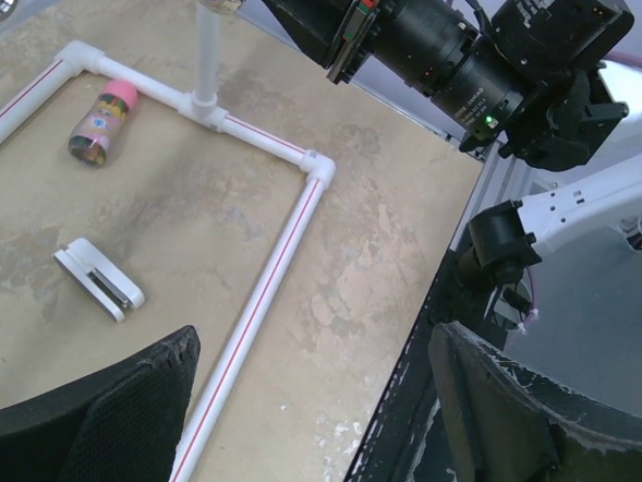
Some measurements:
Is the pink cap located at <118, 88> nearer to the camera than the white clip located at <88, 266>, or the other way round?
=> the white clip
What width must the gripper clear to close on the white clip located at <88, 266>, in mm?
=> 39 millimeters
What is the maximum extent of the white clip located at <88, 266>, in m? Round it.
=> 0.10 meters
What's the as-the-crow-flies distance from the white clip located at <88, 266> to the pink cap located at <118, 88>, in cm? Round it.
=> 26 centimeters
